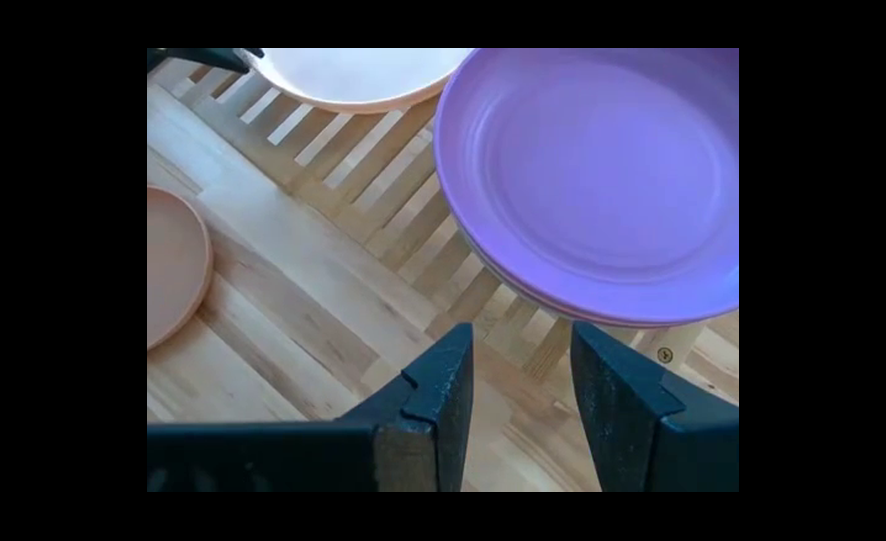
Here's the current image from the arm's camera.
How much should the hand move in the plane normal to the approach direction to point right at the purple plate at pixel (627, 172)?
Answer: 7 centimeters right / 3 centimeters up
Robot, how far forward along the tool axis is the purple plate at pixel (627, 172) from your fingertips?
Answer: 13 centimeters
